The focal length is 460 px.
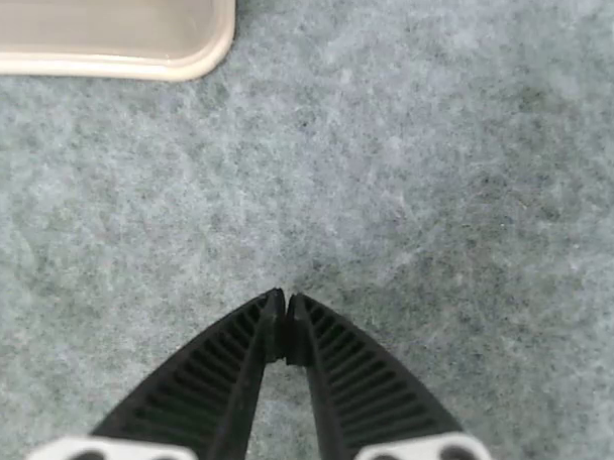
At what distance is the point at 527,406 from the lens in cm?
14.1

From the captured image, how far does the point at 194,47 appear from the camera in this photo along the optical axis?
14.8 centimetres

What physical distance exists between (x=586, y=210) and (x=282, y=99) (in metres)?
0.10

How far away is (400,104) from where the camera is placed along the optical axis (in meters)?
0.15

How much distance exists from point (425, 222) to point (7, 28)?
14.5 cm

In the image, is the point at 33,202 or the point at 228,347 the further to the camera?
the point at 33,202

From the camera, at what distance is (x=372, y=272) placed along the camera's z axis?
0.14 m

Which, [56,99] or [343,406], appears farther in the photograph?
[56,99]

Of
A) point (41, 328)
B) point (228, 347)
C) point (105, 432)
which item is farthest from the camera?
point (41, 328)

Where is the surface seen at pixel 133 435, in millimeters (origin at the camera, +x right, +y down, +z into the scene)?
(-30, 36, 80)

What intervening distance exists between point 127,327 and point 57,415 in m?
0.03

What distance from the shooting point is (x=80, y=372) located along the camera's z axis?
0.14 m

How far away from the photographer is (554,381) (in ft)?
0.47

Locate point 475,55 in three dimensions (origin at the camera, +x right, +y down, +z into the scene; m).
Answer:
(0.055, -0.057, 0.151)

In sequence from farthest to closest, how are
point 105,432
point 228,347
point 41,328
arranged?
1. point 41,328
2. point 228,347
3. point 105,432

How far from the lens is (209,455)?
0.255 feet

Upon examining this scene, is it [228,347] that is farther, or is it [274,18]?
[274,18]

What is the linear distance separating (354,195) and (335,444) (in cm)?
8.2

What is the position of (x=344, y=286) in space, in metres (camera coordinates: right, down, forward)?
(0.012, 0.018, 0.143)

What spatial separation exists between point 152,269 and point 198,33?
0.08m

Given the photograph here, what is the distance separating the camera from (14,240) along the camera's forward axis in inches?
5.70

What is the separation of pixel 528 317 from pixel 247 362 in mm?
92

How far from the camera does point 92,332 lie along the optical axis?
14.0 cm
